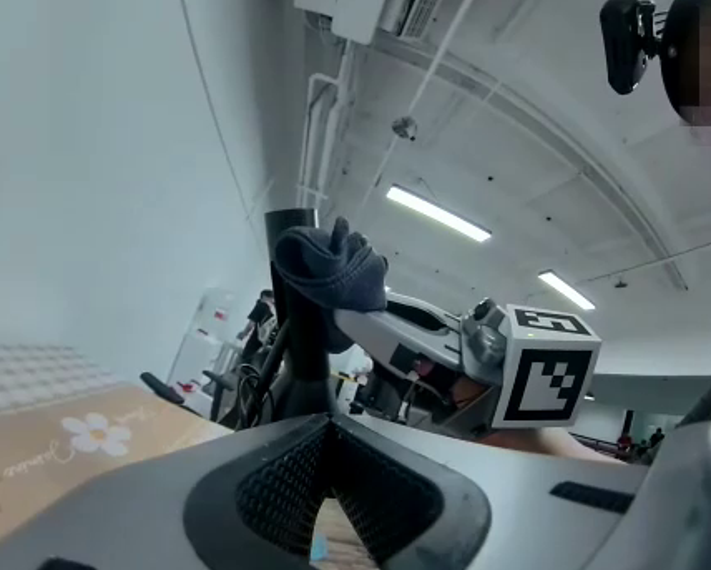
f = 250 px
Taking depth into account, the spot at pixel (125, 193) and the spot at pixel (238, 205) are 4.5 ft apart.
Between the spot at pixel (238, 205) and the spot at pixel (454, 255), the one more in the foreground is the spot at pixel (238, 205).
The distance of the spot at pixel (171, 147) from the spot at pixel (155, 359) is about 4.9 ft.
In this image, the spot at pixel (171, 147) is behind the spot at pixel (258, 388) by roughly 2.5 ft.
From where the picture was taken, the spot at pixel (155, 359) is about 4.9 ft away.
The spot at pixel (125, 193) is at a depth of 2.6 ft.
